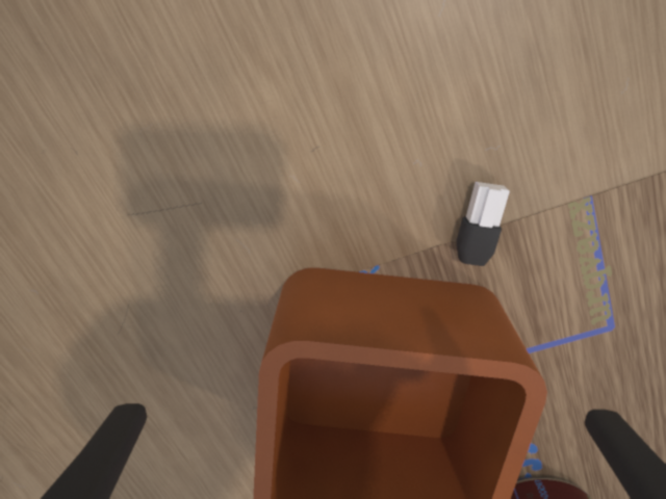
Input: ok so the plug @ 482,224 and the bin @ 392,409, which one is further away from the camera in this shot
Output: the bin
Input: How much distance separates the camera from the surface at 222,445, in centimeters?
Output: Looks like 25.1 cm.
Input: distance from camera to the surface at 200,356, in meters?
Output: 0.228 m or so.
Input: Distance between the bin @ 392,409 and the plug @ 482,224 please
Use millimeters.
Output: roughly 106 mm
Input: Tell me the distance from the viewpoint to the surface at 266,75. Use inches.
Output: About 6.9 in.
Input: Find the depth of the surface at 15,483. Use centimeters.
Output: It's about 26.9 cm away.
